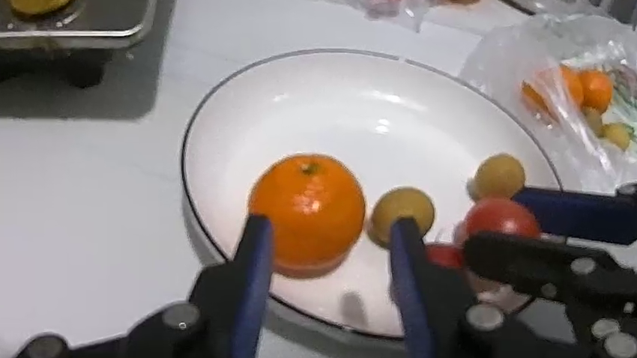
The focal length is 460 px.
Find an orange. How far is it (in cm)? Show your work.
Pixel: (306, 214)
Edges: (284, 157), (336, 268)
Size in the image = sqrt((336 - 284)**2 + (268 - 157)**2) = 123 px
Physical size ~ 4.5 cm
Depth = focal length * physical size / size in the image = 460 * 4.5 / 123 = 16.8 cm
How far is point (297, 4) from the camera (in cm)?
38.8
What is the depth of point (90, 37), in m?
0.184
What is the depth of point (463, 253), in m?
0.147
